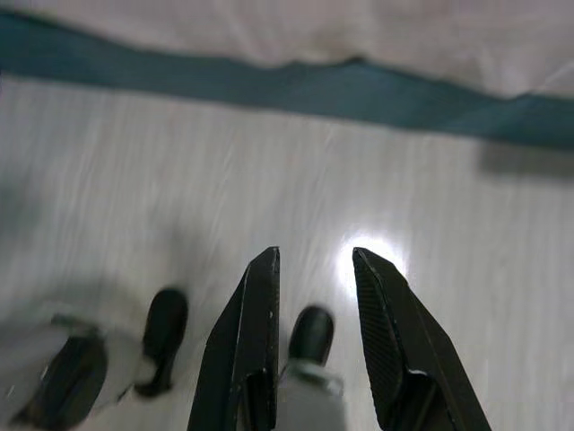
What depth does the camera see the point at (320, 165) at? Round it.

68 cm

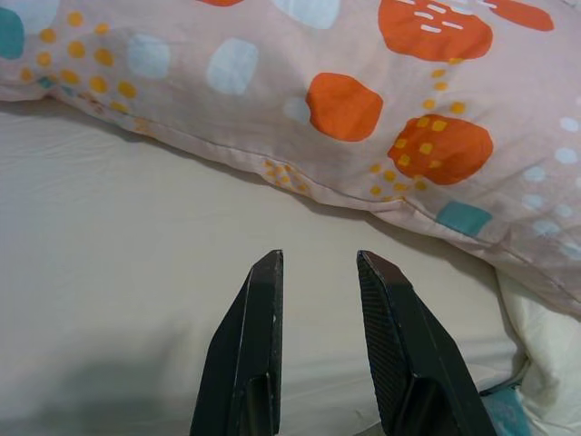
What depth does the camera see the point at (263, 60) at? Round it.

28 cm

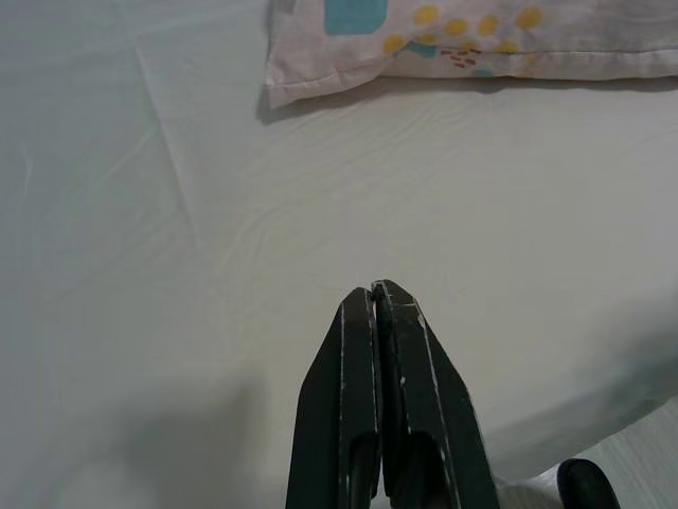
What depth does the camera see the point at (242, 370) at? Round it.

32 cm

